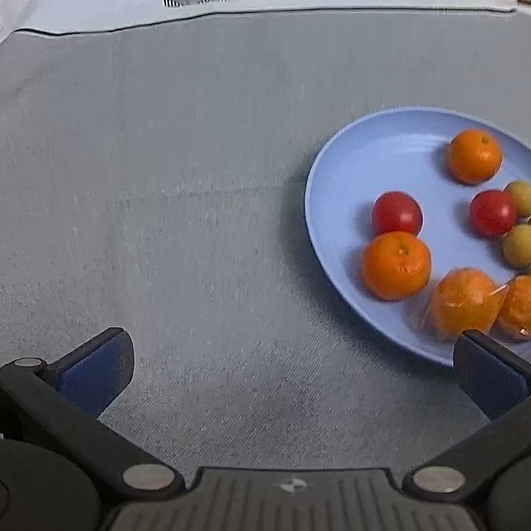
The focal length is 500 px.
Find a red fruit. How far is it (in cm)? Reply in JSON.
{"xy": [492, 212], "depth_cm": 30.4}
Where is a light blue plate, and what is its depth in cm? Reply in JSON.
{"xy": [396, 149], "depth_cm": 35.1}
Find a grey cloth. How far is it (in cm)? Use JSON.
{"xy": [31, 197], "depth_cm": 29.4}
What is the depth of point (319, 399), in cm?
24.0
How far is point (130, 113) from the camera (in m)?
0.354
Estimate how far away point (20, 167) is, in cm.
30.8
